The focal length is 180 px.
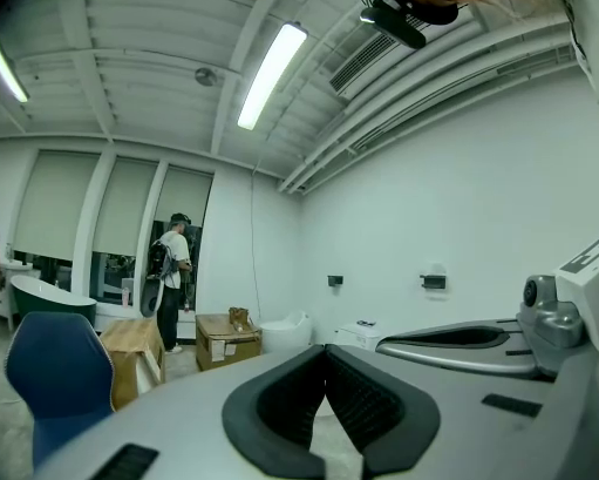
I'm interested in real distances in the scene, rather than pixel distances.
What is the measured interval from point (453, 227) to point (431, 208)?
0.252 meters

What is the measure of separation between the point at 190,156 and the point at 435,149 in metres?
3.301

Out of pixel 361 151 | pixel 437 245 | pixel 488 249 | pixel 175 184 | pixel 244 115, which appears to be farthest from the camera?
pixel 175 184

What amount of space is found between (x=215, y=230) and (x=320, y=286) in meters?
1.780

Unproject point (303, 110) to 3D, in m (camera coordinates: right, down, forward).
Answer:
(0.005, -1.576, 1.954)

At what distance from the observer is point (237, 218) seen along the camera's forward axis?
9.245 feet

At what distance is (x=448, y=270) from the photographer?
1.047 meters

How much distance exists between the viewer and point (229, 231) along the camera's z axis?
2727 millimetres

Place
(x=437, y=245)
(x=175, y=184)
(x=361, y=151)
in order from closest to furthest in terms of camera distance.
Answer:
(x=437, y=245), (x=361, y=151), (x=175, y=184)

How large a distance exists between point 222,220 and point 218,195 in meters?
0.408

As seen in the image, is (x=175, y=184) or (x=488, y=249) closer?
(x=488, y=249)

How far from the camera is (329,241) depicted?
2400 mm

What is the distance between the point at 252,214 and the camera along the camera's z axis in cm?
294.2

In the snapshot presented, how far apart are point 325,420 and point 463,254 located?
1634 millimetres

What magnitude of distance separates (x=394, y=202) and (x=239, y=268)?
2.301 metres

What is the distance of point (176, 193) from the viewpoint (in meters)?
2.556

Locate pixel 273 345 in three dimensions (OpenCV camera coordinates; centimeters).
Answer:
(-34.2, 127.3, 195.1)

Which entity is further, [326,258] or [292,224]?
[292,224]

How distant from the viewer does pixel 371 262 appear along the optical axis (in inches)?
68.15

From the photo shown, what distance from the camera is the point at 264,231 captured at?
117.08 inches

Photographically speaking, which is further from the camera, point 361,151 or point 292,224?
point 292,224

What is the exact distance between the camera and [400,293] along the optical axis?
136.4 cm

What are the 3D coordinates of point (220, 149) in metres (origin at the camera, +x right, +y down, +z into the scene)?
(-1.250, -1.425, 2.621)
